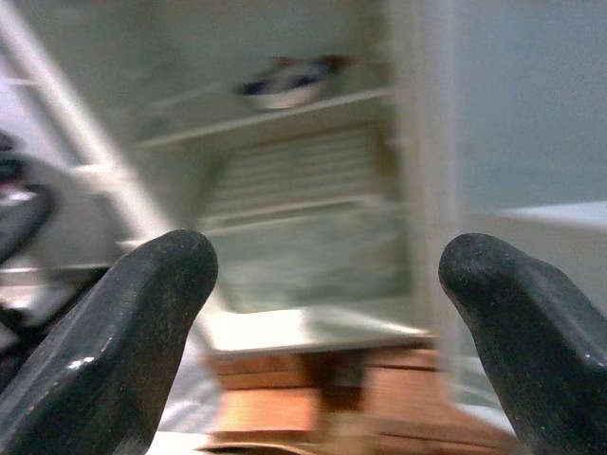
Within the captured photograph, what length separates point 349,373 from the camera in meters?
0.86

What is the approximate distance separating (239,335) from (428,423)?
370 millimetres

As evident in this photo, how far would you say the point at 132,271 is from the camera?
2.76 inches

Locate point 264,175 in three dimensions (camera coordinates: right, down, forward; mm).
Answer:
(-76, -98, 728)

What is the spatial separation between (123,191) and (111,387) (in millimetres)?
536

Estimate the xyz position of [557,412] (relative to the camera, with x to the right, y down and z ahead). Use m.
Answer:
(0.042, 0.030, 0.063)

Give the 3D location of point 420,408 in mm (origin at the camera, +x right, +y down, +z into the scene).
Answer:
(185, 287, 606)

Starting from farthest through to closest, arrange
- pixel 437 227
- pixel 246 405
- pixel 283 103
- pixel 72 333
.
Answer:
1. pixel 246 405
2. pixel 283 103
3. pixel 437 227
4. pixel 72 333

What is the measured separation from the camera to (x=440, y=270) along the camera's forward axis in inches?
3.97

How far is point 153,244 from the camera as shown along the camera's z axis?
3.18 inches

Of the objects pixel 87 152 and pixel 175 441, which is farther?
pixel 175 441

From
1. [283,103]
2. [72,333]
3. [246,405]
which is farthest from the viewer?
[246,405]

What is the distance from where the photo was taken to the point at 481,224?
33.0 centimetres

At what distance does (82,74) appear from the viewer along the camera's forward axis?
0.49 m

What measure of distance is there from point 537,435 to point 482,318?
2.3cm

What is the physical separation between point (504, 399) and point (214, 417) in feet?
2.98

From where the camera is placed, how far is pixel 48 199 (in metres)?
0.92

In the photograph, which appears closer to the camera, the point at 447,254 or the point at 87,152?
the point at 447,254

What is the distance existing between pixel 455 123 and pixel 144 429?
28.4cm

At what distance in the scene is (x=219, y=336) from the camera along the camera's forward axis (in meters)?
0.74

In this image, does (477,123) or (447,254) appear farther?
(477,123)

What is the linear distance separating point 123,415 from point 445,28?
273 millimetres

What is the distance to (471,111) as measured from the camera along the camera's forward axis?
0.28 m
